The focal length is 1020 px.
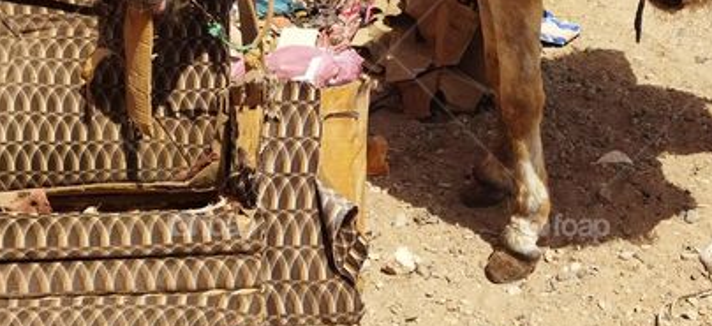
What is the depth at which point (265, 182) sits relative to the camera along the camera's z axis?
129 inches

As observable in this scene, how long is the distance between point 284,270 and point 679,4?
1.63 meters

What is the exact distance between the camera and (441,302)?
162 inches

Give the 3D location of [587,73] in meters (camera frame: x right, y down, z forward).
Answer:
(1.25, -0.48, 5.40)

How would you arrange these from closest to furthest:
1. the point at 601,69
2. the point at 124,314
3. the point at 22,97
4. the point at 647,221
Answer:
the point at 124,314
the point at 22,97
the point at 647,221
the point at 601,69

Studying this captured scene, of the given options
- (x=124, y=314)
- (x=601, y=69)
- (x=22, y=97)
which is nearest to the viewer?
(x=124, y=314)

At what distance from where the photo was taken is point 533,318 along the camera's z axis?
13.2 ft

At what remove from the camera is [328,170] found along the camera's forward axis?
3581 mm

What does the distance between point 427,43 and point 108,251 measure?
8.35ft

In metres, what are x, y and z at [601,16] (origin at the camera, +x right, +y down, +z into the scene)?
(1.43, -0.85, 5.83)

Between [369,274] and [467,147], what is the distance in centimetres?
101

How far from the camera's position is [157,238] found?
10.2 ft

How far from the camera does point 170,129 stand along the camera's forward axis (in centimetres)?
379

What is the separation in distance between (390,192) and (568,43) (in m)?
1.58

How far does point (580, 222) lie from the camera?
4447 millimetres

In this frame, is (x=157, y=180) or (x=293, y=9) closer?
(x=157, y=180)

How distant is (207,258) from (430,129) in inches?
85.3

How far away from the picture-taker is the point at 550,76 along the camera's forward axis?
5395 millimetres

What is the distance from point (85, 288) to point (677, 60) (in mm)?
3563

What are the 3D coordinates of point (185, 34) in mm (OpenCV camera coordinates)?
(-589, -460, 3758)

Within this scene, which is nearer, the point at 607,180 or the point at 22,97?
the point at 22,97

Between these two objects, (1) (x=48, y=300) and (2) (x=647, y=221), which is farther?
(2) (x=647, y=221)

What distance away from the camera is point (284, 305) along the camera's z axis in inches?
125
